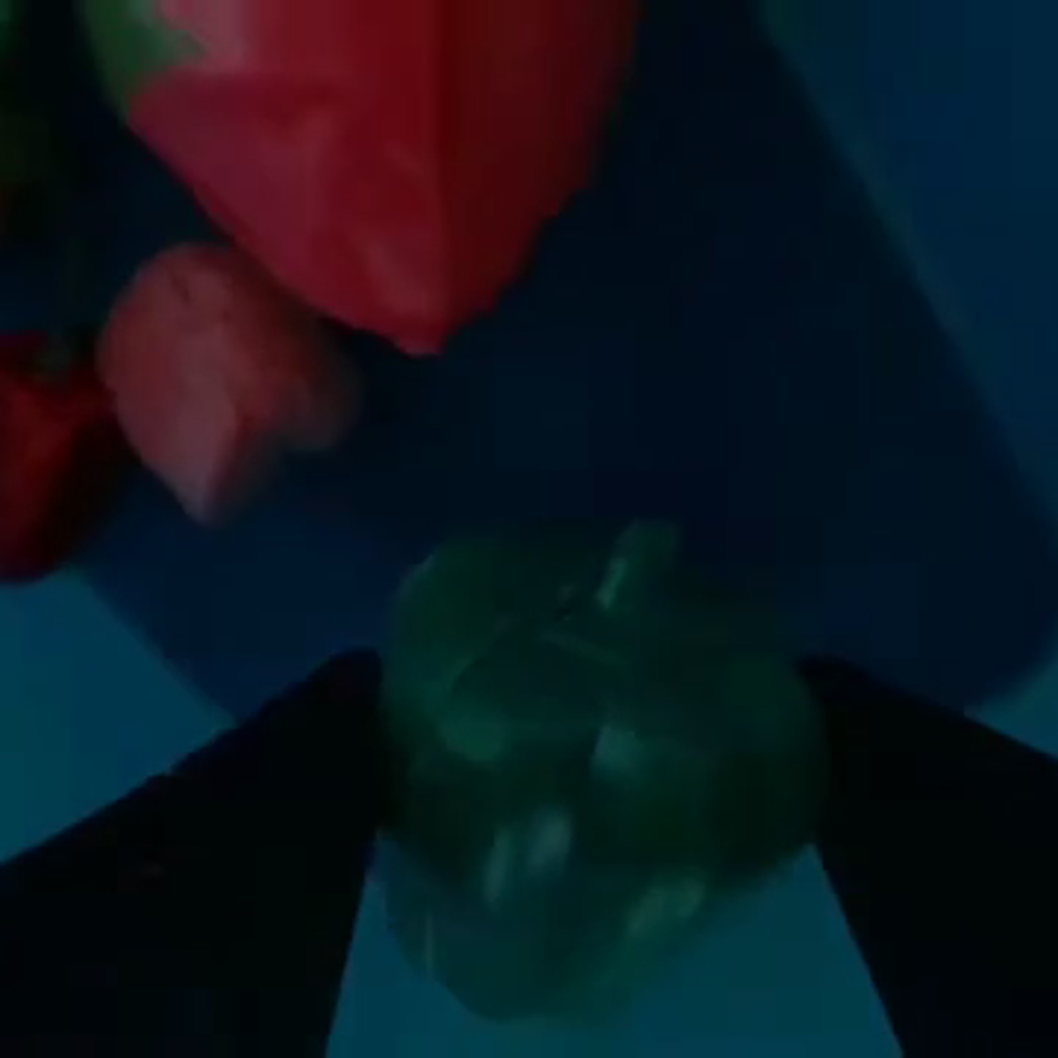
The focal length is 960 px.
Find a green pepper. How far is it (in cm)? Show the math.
Position in the image: (589, 756)
Edges: (396, 776), (825, 766)
Size in the image = √((825 - 396)² + (776 - 766)²) = 429 px
True size ≈ 4.1 cm
Depth = focal length × true size / size in the image = 960 × 4.1 / 429 = 9.2 cm
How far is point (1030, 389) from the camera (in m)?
0.115
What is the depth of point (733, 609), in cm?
9.7
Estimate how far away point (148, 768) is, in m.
0.137
